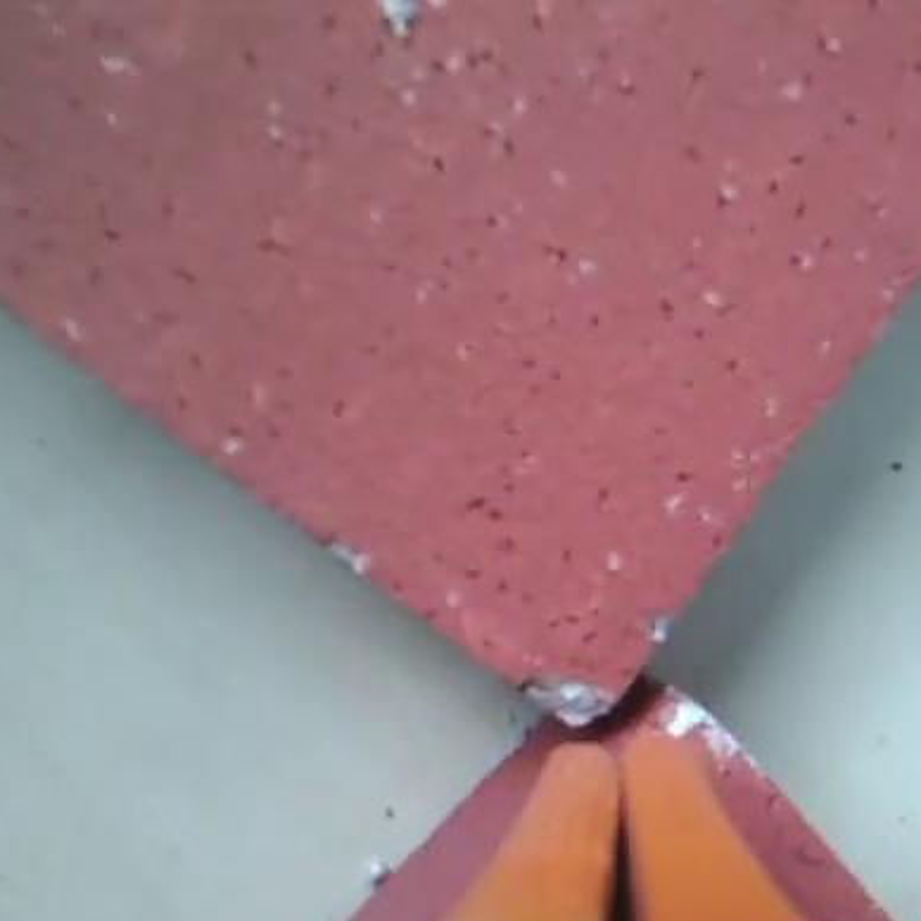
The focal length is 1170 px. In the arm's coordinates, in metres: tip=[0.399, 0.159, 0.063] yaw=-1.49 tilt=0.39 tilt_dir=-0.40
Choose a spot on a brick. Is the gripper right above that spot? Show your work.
Brick: pixel (506, 286)
Where the gripper would land: (533, 699)
Gap right in the picture ≈ -0.010 m
Gap up in the picture ≈ 0.061 m
Picture right, in the arm's axes = (cos(yaw), sin(yaw)) = (cos(-1.49), sin(-1.49)) = (0.081, -0.997)
Picture up, in the arm's axes = (-sin(yaw), cos(yaw)) = (0.997, 0.081)
Move = gap right · picture right + gap up · picture up = -0.010 · (0.081, -0.997) + 0.061 · (0.997, 0.081) = (0.060, 0.015) m
Target = tip + move = (0.399, 0.159) + (0.060, 0.015) = (0.459, 0.174) m
Distance to move = √(0.060² + 0.015²) = 0.062 m
Lined up (within 0.02 m)? 0.062 ≥ 0.02, so no
